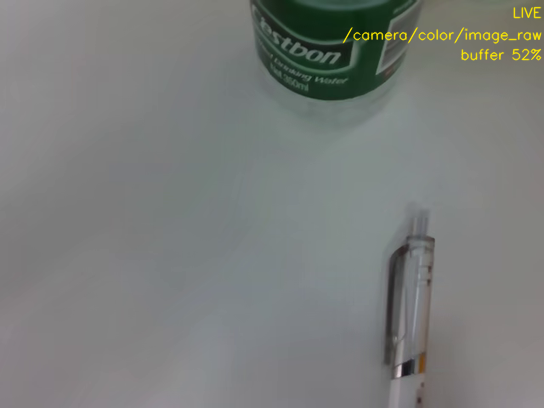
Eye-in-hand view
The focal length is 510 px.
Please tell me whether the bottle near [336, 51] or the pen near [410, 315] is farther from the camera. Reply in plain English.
Comparing the pen near [410, 315] and the bottle near [336, 51], the more distant object is the pen.

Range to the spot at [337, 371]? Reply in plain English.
The distance between the camera and the spot at [337, 371] comes out to 7.6 inches.

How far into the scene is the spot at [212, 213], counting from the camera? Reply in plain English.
The spot at [212, 213] is at a depth of 8.4 inches.

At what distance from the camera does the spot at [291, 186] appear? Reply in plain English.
From where the picture was taken, the spot at [291, 186] is about 8.4 inches away.

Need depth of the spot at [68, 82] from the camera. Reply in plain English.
The depth of the spot at [68, 82] is 9.2 inches.

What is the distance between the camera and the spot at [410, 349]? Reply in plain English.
The spot at [410, 349] lies at roughly 7.6 inches from the camera.

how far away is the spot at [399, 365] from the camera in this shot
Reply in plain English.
The distance from the camera to the spot at [399, 365] is 7.6 inches.

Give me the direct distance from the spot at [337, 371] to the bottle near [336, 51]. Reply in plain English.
Measured in 3D, the distance from the spot at [337, 371] to the bottle near [336, 51] is 4.5 inches.

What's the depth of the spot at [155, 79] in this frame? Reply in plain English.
The spot at [155, 79] lies at roughly 9.1 inches from the camera.

